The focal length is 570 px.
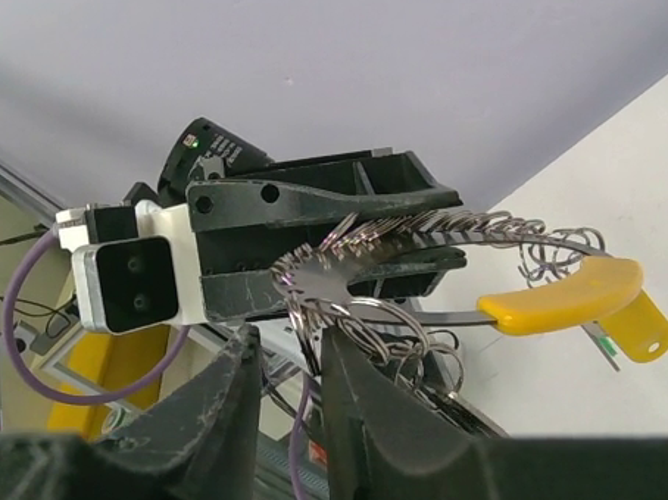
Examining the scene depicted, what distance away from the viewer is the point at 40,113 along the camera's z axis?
71.1 cm

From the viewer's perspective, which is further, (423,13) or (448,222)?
(423,13)

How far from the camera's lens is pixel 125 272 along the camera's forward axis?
25.6 centimetres

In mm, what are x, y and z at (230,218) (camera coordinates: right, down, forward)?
(-44, -13, 241)

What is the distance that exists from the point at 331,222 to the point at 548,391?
44.2 centimetres

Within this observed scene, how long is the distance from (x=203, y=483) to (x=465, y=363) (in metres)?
0.646

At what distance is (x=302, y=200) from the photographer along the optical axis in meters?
0.223

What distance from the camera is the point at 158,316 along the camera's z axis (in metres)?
0.266

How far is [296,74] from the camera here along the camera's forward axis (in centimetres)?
73.3

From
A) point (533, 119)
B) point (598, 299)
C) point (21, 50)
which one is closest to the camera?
point (598, 299)

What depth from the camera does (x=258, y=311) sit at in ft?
0.797

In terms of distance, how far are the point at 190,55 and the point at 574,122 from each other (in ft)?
1.745

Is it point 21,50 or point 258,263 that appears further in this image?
point 21,50

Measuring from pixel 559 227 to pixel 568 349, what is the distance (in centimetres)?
17.2

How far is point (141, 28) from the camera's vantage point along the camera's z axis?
676mm

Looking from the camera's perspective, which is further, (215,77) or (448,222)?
(215,77)

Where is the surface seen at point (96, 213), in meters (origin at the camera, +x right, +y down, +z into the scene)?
(-0.110, -0.017, 0.257)

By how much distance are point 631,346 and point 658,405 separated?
0.349 meters

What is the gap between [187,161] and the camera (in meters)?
0.329

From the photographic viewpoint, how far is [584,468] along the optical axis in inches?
1.32

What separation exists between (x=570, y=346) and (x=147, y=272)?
0.469m

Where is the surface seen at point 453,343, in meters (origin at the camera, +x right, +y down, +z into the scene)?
(0.144, 0.113, 0.700)

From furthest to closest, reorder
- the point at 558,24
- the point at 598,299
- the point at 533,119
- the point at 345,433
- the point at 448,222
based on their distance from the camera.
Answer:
the point at 533,119 → the point at 558,24 → the point at 448,222 → the point at 598,299 → the point at 345,433
